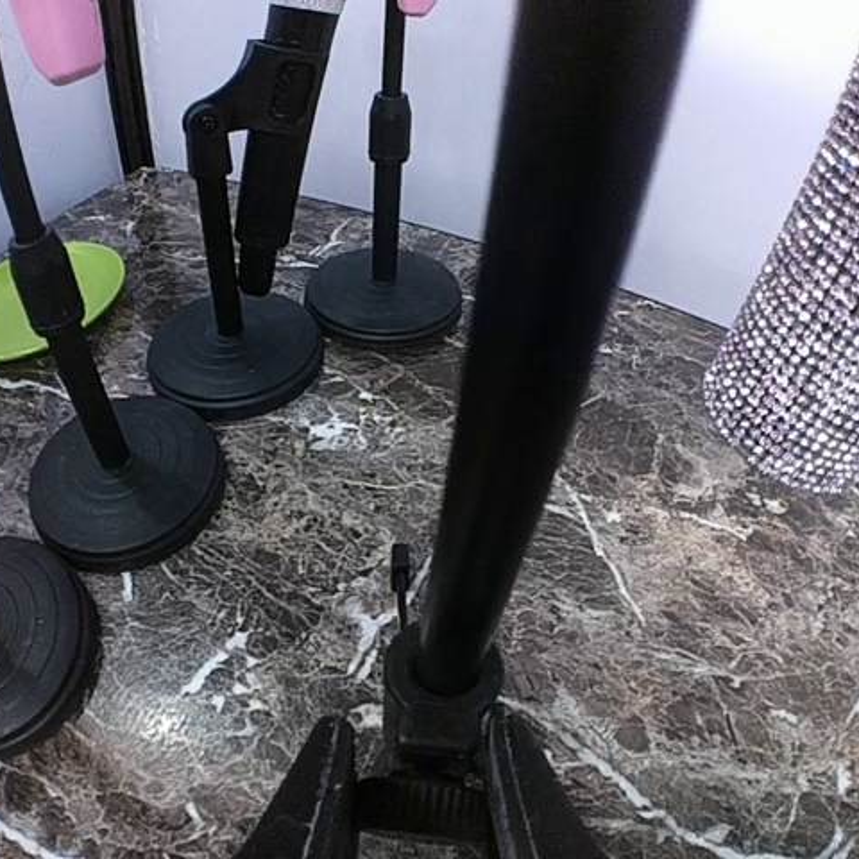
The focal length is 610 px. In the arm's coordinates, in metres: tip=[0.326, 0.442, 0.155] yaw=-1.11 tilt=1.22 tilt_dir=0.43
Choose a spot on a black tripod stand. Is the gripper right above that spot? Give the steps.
Black tripod stand: pixel (550, 358)
Going straight down, the gripper lands at: (418, 742)
Gap right in the picture ≈ 0.003 m
Gap up in the picture ≈ 0.004 m
Picture right, in the arm's axes = (cos(yaw), sin(yaw)) = (cos(-1.11), sin(-1.11)) = (0.445, -0.896)
Picture up, in the arm's axes = (-sin(yaw), cos(yaw)) = (0.896, 0.445)
Move = gap right × picture right + gap up × picture up = 0.003 × (0.445, -0.896) + 0.004 × (0.896, 0.445) = (0.005, -0.001) m
New position = tip + move = (0.326, 0.442) + (0.005, -0.001) = (0.331, 0.441) m
Distance to move = √(0.005² + (-0.001)²) = 0.005 m
Lined up (within 0.02 m)? 0.005 < 0.02, so yes
